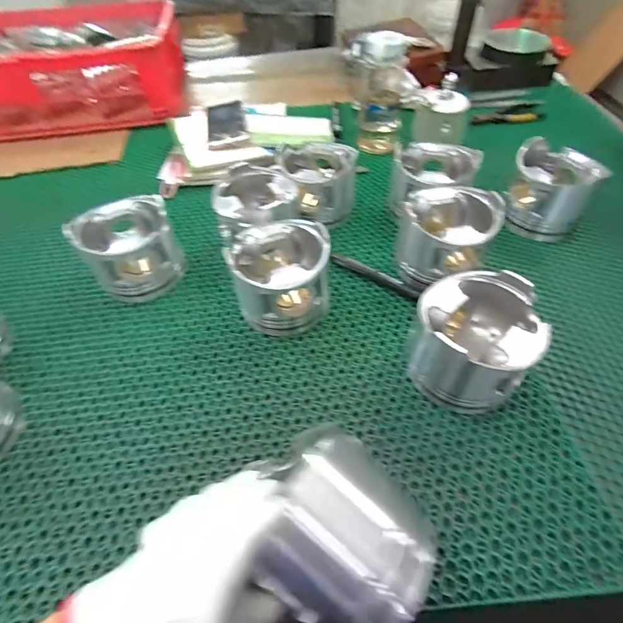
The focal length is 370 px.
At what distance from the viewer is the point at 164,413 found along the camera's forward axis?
0.39m

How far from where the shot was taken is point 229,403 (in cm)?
39.1

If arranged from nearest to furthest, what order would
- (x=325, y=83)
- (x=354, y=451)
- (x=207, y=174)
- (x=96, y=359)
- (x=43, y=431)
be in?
(x=354, y=451), (x=43, y=431), (x=96, y=359), (x=207, y=174), (x=325, y=83)

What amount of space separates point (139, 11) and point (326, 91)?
631 mm

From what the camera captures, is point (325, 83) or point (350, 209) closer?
point (350, 209)

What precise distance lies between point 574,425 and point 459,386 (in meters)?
0.12

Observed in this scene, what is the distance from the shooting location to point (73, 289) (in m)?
0.52

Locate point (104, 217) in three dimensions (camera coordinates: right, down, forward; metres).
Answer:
(-0.266, -0.121, 0.475)

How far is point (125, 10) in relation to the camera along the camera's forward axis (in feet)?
3.35

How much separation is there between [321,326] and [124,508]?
10.52 inches

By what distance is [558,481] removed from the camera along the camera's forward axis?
0.33m

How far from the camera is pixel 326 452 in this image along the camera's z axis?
0.812 feet

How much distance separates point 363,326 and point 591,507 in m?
0.27

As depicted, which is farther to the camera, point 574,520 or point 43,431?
point 43,431

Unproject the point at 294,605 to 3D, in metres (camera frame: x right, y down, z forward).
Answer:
(-0.009, 0.165, 0.207)

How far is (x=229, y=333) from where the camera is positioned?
451mm

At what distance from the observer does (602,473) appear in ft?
1.10

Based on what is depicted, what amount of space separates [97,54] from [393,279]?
0.74m

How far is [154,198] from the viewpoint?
46.0 cm

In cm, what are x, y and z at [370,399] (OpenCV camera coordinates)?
(6.2, 9.2, 38.8)

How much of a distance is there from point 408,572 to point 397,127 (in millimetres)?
675

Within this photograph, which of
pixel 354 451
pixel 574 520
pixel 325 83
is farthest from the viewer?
pixel 325 83

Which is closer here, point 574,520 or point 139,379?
point 574,520
